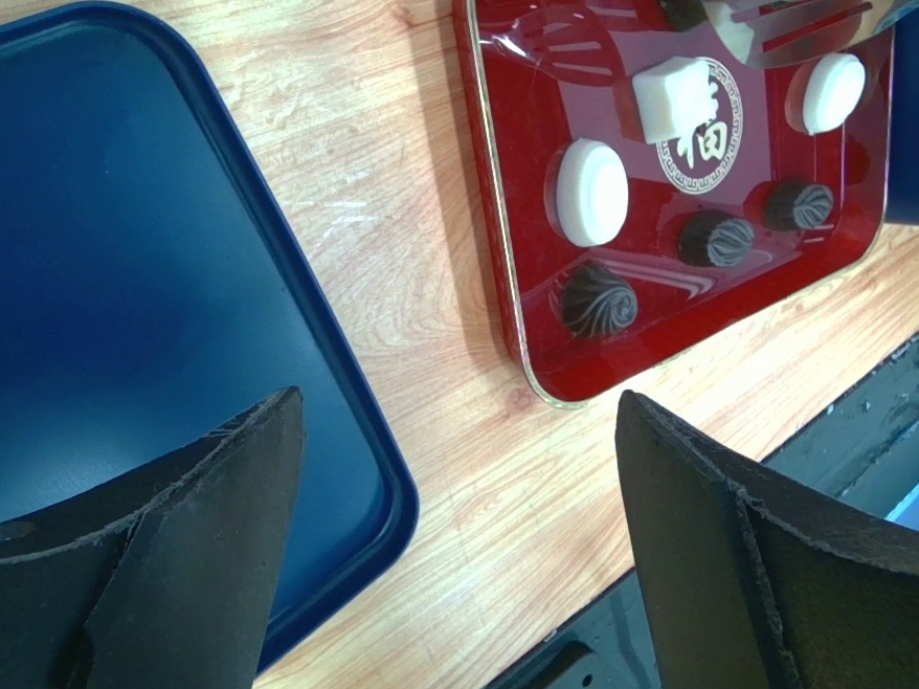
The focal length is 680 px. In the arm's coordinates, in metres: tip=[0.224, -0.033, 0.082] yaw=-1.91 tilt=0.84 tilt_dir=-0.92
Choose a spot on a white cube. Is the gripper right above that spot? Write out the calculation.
White cube: at (672, 96)
Going straight down, the gripper lands at: (336, 346)
Offset right in the image ≈ 0.131 m
Offset up in the image ≈ 0.082 m
Image right, in the arm's axes = (cos(yaw), sin(yaw)) = (cos(-1.91), sin(-1.91)) = (-0.333, -0.943)
Image up, in the arm's axes = (-sin(yaw), cos(yaw)) = (0.943, -0.333)
Move = offset right × image right + offset up × image up = 0.131 × (-0.333, -0.943) + 0.082 × (0.943, -0.333) = (0.034, -0.151) m
Target = tip + move = (0.224, -0.033) + (0.034, -0.151) = (0.258, -0.184) m
Length of the move = √(0.034² + (-0.151)²) = 0.155 m
Lined up (within 0.02 m)? 0.155 ≥ 0.02, so no
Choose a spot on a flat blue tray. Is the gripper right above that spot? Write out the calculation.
Flat blue tray: at (19, 258)
Going straight down, the gripper lands at: (336, 346)
Offset right in the image ≈ -0.081 m
Offset up in the image ≈ 0.030 m
Image right, in the arm's axes = (cos(yaw), sin(yaw)) = (cos(-1.91), sin(-1.91)) = (-0.333, -0.943)
Image up, in the arm's axes = (-sin(yaw), cos(yaw)) = (0.943, -0.333)
Move = offset right × image right + offset up × image up = -0.081 × (-0.333, -0.943) + 0.030 × (0.943, -0.333) = (0.055, 0.066) m
Target = tip + move = (0.224, -0.033) + (0.055, 0.066) = (0.279, 0.033) m
Length of the move = √(0.055² + 0.066²) = 0.086 m
Lined up (within 0.02 m)? 0.086 ≥ 0.02, so no
